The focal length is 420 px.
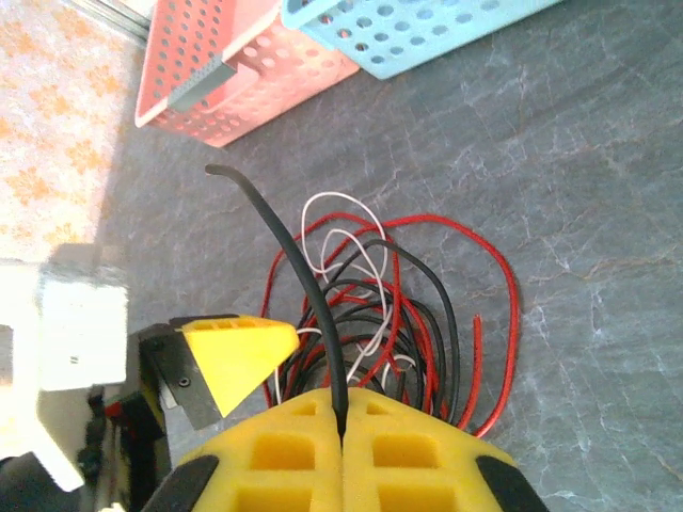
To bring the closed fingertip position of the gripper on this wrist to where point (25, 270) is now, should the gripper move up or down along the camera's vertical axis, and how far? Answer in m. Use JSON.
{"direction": "up", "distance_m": 0.030}

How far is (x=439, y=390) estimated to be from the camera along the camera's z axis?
209 millimetres

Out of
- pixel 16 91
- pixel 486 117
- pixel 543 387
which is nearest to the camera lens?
pixel 543 387

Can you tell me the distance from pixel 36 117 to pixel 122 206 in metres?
0.215

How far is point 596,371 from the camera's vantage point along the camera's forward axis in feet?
0.559

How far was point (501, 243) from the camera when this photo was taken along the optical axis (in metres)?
0.209

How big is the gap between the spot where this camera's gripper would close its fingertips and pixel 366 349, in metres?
0.144

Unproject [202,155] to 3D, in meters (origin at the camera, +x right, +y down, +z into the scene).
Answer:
(-0.158, -0.107, 0.456)

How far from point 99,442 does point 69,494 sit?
0.017 meters

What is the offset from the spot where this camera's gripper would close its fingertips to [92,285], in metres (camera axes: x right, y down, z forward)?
(-0.079, -0.025, 0.036)

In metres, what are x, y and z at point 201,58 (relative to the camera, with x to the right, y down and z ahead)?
(-0.150, -0.202, 0.429)

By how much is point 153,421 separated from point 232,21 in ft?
1.444

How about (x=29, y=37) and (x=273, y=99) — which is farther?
(x=29, y=37)

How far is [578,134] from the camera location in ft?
0.638

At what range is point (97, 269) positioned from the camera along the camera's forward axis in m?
0.131

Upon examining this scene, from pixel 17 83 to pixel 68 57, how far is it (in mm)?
94

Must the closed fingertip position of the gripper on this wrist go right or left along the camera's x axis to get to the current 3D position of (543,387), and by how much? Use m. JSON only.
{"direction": "right", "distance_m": 0.087}

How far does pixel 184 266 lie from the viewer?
1.418ft

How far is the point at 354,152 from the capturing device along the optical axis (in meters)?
0.294

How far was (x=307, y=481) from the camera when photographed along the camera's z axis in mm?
57

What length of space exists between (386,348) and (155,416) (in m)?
0.115

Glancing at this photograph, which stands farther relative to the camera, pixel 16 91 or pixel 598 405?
pixel 16 91

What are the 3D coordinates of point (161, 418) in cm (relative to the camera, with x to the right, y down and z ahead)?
(-7.9, 7.1, 17.8)

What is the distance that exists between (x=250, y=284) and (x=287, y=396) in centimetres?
10.8

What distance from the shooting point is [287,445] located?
0.071 meters

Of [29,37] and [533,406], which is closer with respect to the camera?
[533,406]

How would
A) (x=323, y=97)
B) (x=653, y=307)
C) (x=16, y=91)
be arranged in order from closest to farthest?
1. (x=653, y=307)
2. (x=323, y=97)
3. (x=16, y=91)
